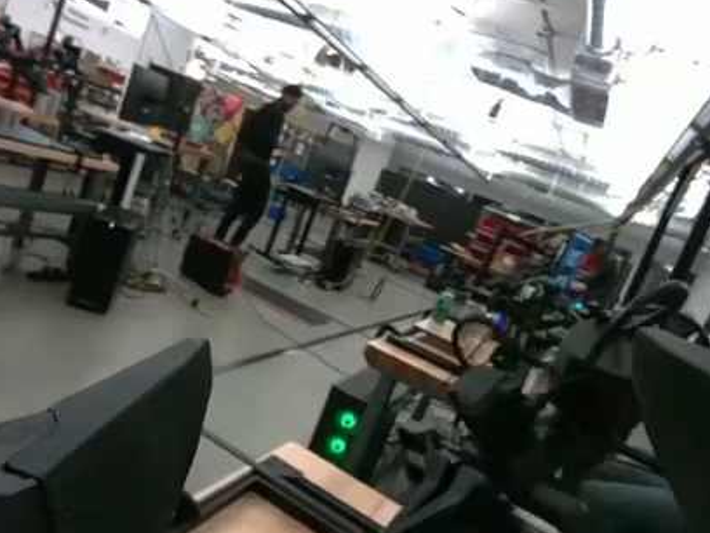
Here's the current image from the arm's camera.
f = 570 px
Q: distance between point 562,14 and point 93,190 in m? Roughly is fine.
Point 562,14 and point 93,190 are 3.7m apart.
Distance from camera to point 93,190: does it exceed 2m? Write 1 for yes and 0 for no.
1
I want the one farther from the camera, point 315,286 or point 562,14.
Depth comparison of point 315,286 and point 562,14: the farther is point 315,286.
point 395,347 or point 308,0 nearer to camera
Looking at point 395,347 and point 308,0, what sits nearer the lens is point 395,347.
